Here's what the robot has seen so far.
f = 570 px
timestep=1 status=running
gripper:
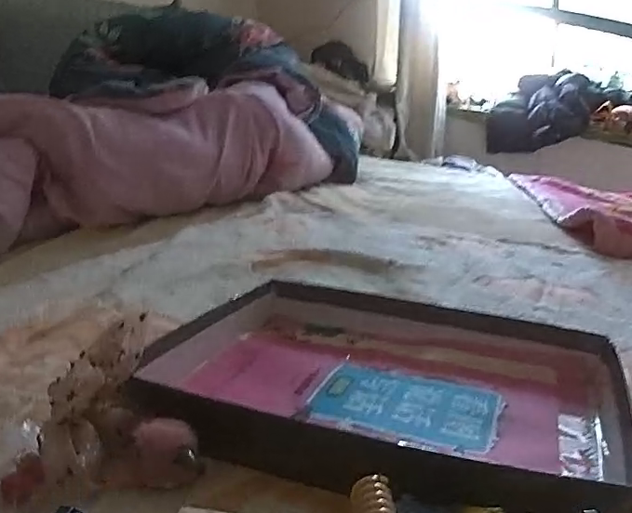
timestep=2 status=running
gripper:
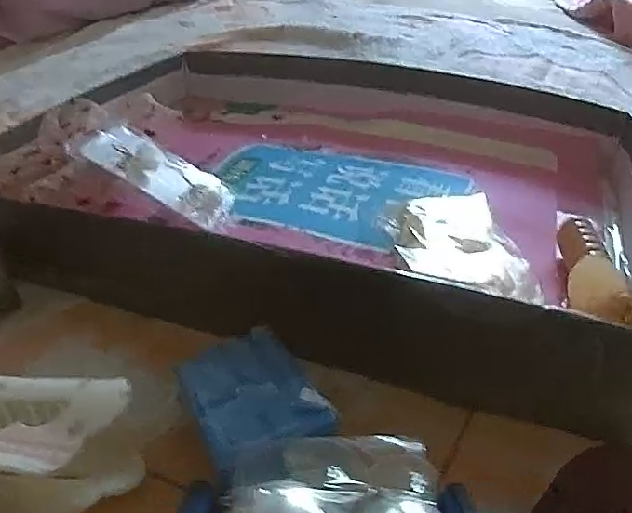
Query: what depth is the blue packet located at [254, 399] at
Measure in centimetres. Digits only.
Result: 12.7
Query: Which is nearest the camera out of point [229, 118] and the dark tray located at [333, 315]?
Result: dark tray located at [333, 315]
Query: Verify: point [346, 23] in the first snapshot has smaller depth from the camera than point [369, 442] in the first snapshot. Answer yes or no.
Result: no
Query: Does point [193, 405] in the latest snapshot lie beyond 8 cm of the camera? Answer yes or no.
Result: yes
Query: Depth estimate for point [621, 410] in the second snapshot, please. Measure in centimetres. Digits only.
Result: 13.4
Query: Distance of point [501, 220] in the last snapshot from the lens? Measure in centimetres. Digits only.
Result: 24.4
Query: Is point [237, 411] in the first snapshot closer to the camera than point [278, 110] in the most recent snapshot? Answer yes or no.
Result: yes
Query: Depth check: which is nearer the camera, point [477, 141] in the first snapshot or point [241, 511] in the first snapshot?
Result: point [241, 511] in the first snapshot
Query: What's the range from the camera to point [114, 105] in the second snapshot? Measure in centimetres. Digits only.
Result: 33.4
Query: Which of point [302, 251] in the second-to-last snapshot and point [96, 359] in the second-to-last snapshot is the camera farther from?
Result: point [302, 251] in the second-to-last snapshot
